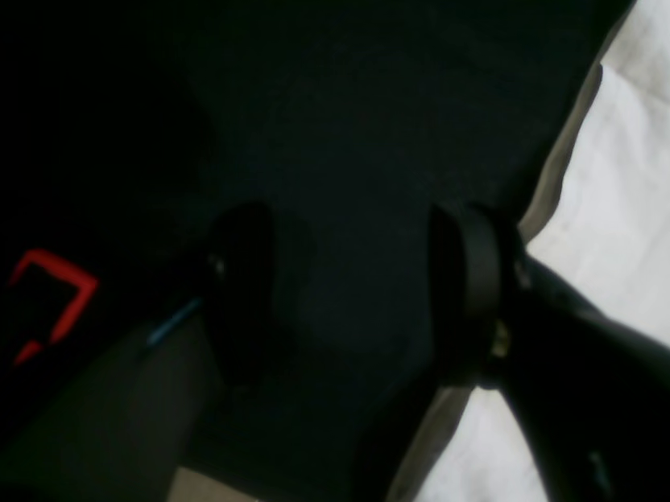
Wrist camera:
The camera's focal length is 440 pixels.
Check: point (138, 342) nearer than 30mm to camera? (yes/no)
No
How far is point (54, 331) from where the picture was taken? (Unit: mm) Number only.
182
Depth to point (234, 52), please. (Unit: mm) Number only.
182
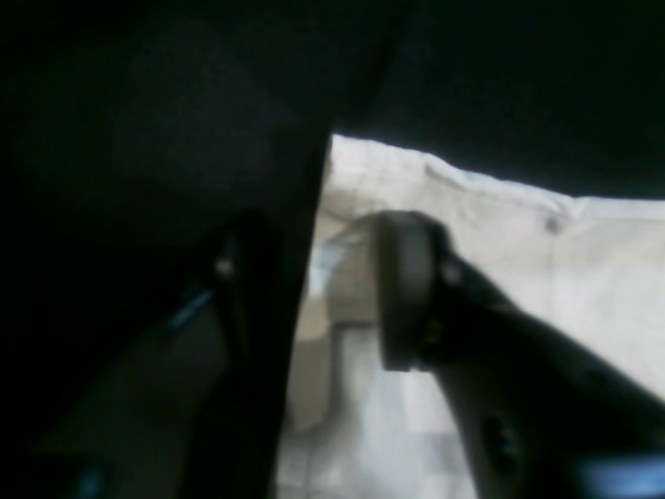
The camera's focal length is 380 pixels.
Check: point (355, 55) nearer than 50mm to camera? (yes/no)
No
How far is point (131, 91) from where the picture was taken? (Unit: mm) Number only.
115
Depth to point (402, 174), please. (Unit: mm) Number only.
113
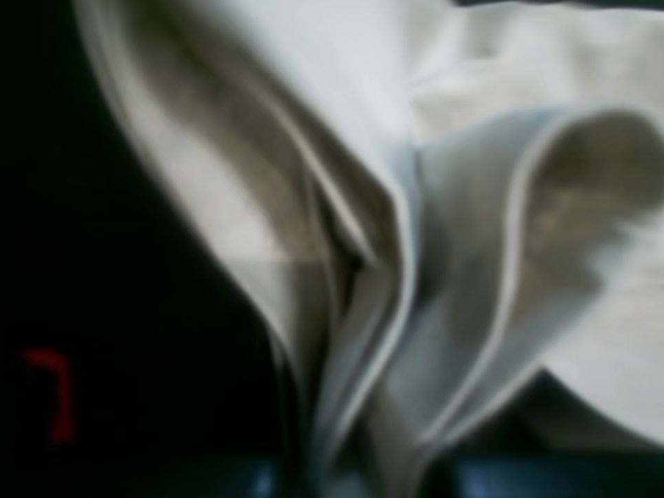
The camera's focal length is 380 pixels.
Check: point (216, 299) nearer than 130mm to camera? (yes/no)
No
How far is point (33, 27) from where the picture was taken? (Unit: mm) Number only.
217
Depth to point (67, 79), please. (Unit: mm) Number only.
212
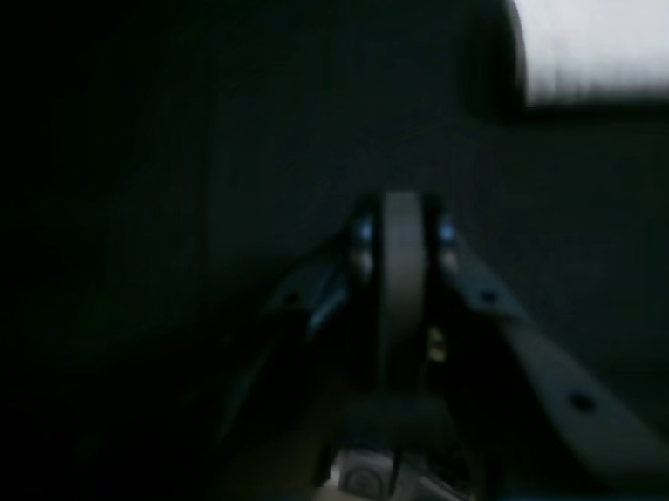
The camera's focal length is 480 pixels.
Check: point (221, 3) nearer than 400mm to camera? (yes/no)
Yes
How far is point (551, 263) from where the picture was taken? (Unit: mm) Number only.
149
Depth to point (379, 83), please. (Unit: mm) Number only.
165
